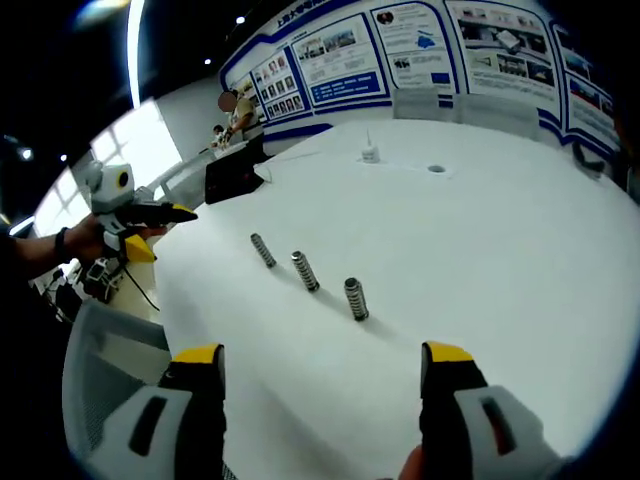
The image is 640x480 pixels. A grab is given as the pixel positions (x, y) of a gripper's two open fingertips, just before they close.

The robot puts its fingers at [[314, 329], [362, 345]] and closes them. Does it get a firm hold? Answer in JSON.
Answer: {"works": false, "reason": "misses"}

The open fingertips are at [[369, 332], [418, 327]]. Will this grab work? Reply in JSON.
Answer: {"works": false, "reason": "misses"}

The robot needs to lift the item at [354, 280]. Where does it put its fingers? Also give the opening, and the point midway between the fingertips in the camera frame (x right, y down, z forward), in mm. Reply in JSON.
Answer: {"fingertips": [[335, 297], [381, 308]], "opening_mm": 48, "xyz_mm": [32, 52, 192]}

